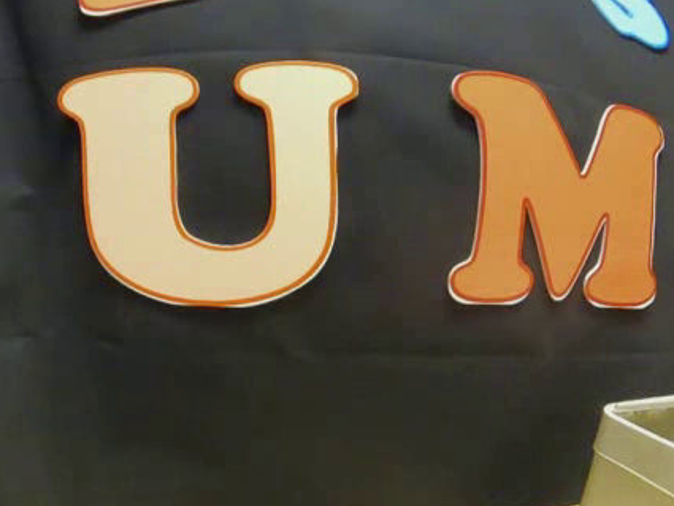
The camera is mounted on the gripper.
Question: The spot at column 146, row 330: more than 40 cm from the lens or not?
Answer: yes

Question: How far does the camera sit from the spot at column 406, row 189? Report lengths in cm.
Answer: roughly 58.1 cm

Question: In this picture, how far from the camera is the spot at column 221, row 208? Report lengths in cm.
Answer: roughly 54.7 cm

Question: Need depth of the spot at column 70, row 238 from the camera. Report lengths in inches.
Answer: roughly 20.8 in

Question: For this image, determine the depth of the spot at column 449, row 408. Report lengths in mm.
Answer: roughly 636 mm

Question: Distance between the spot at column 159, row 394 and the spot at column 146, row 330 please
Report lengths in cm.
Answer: roughly 9.4 cm

